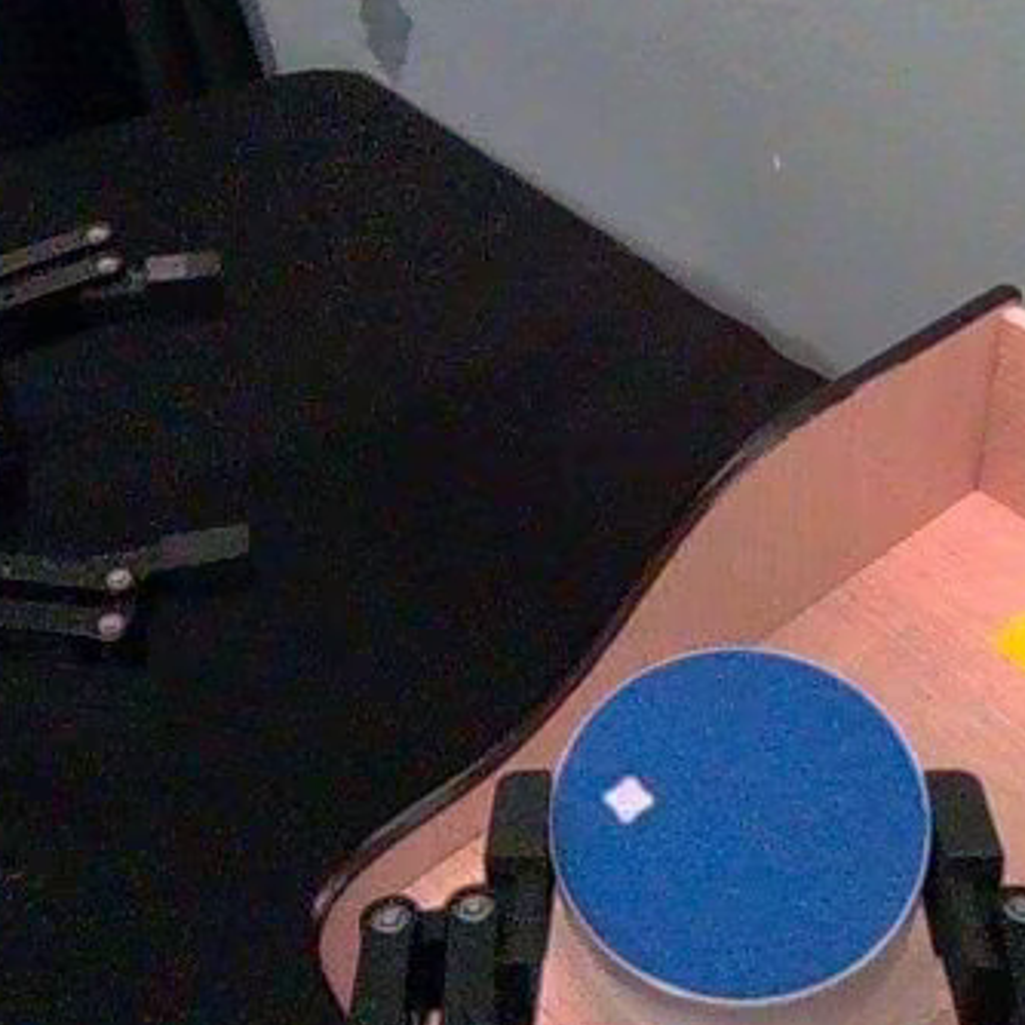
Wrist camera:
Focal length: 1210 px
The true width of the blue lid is 47 mm.
